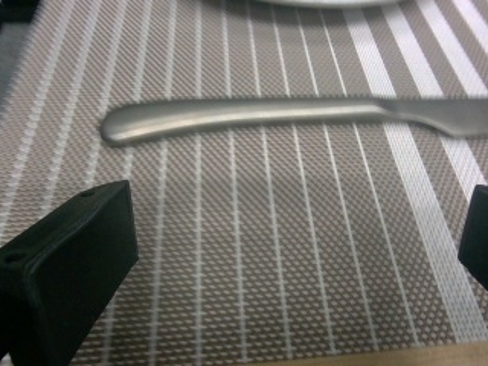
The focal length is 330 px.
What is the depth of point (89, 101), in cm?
13.6
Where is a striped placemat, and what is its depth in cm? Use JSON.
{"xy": [301, 217], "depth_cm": 11.6}
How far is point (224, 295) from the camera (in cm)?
10.1
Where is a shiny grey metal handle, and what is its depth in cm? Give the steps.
Position in the image: (139, 122)
Edges: (100, 127), (373, 99)
Apparent size = √((373 − 100)² + (127 − 99)²) = 274 px
Real size ≈ 11.5 cm
Distance from the camera = focal length × real size ÷ apparent size = 330 × 11.5 ÷ 274 = 13.9 cm
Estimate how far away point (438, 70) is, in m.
0.159
